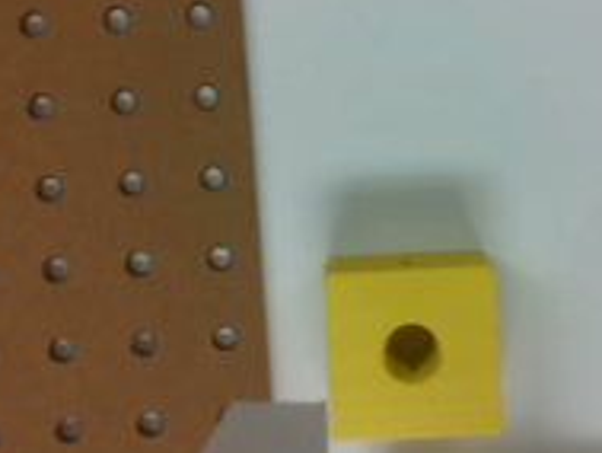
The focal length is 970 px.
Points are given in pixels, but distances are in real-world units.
Prompt: For the log: distance between pixel (30, 27) and pixel (406, 256)? A rough figure will do. Say it as you would aloud.
Response: one hundred thirty-six millimetres

Prompt: For the log: distance between pixel (43, 266) and pixel (415, 62)? A rough figure will do. Say it as you would aloud.
Response: one hundred thirty-two millimetres

Prompt: For the log: distance between pixel (453, 266) and pixel (14, 406)? A rough figure will do. Say it as you would aloud.
Response: one hundred forty-five millimetres

